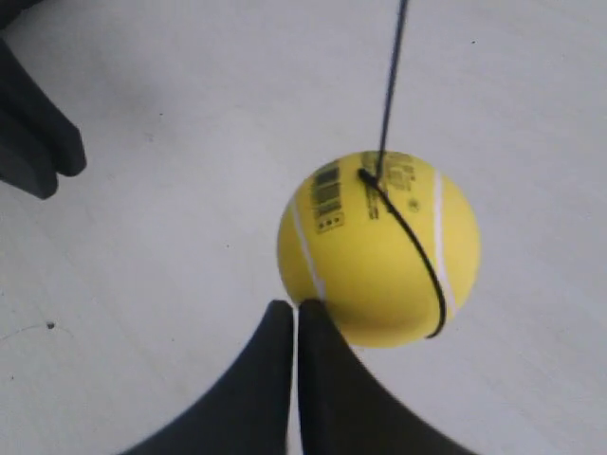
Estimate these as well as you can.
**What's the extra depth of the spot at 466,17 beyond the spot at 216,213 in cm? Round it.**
12 cm

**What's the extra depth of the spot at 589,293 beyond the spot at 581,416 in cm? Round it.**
3 cm

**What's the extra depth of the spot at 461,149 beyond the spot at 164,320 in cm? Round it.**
6 cm

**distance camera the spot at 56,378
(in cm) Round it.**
22 cm

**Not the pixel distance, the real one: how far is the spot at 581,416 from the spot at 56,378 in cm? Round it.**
23 cm

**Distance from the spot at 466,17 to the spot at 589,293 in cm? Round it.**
26 cm

